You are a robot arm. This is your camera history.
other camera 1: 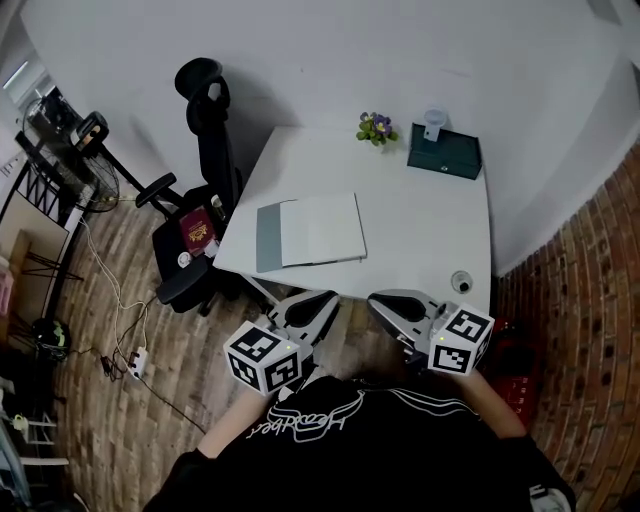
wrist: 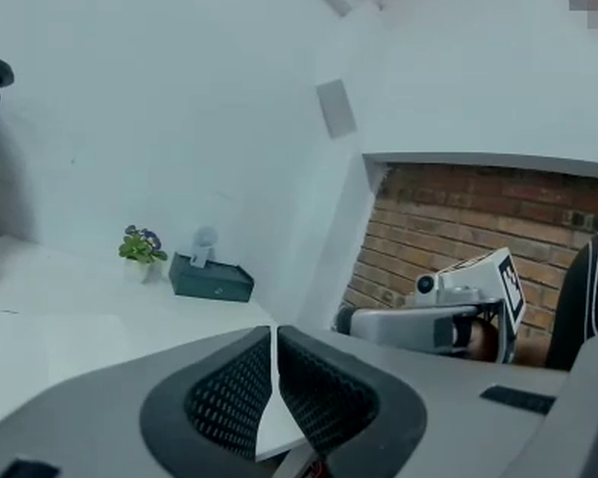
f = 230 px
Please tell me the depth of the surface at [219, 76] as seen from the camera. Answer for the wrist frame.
0.591 meters
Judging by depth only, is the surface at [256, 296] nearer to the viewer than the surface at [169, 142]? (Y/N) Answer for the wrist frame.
N
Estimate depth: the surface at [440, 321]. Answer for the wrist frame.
0.142 meters
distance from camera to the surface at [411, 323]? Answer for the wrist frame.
0.142 meters
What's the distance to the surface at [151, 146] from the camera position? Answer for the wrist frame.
0.532 meters
